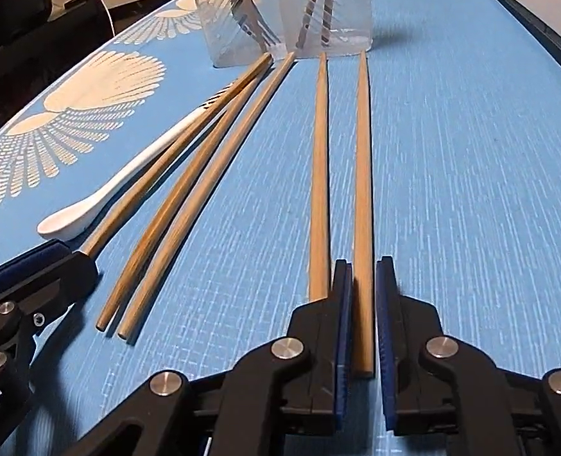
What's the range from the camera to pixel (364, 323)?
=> Relative to the camera, pixel (364, 323) sits at a depth of 0.116 meters.
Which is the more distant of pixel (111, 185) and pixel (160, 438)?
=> Of pixel (111, 185) and pixel (160, 438), the more remote from the camera is pixel (111, 185).
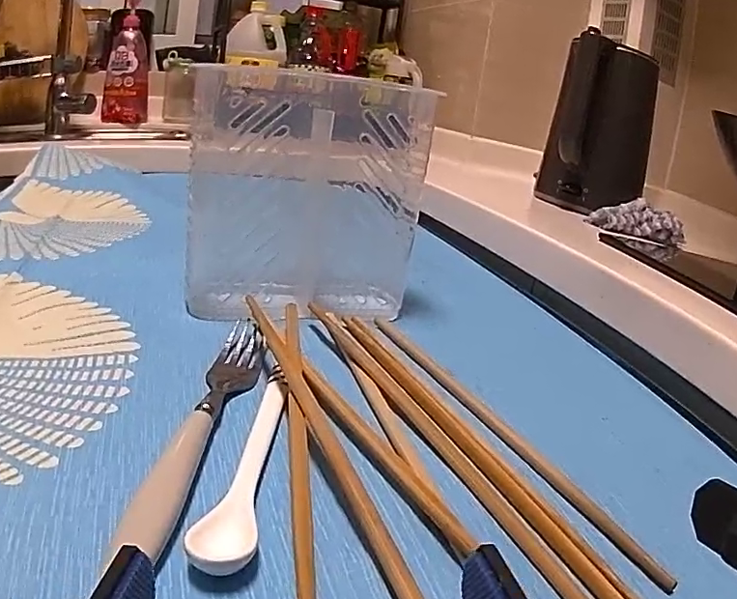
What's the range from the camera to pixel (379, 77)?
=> Relative to the camera, pixel (379, 77) sits at a depth of 1.240 meters.
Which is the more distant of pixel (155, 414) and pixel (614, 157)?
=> Of pixel (155, 414) and pixel (614, 157), the more remote from the camera is pixel (614, 157).
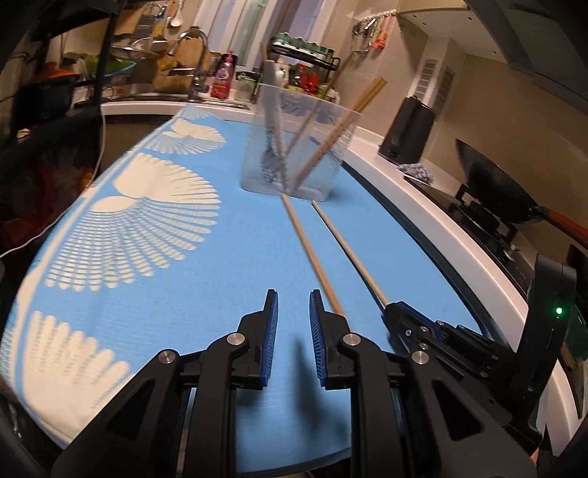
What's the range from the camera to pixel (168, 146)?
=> Relative to the camera, pixel (168, 146) sits at a depth of 0.355 meters.
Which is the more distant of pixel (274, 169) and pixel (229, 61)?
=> Of pixel (274, 169) and pixel (229, 61), the more remote from the camera is pixel (229, 61).
